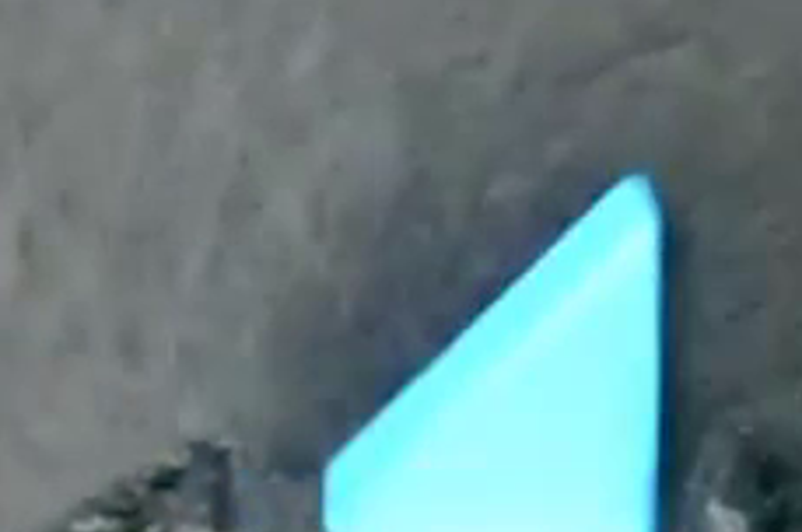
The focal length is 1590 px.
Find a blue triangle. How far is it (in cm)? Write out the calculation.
Location: (495, 491)
Edges: (341, 452), (657, 457)
Size in pixels = √((657 - 341)² + (457 - 452)²) = 316 px
Actual size ≈ 2.4 cm
Depth = focal length · actual size / size in pixels = 1590 · 2.4 / 316 = 12.1 cm
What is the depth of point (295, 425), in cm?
12.5
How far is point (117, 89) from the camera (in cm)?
11.1
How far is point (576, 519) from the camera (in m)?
0.114
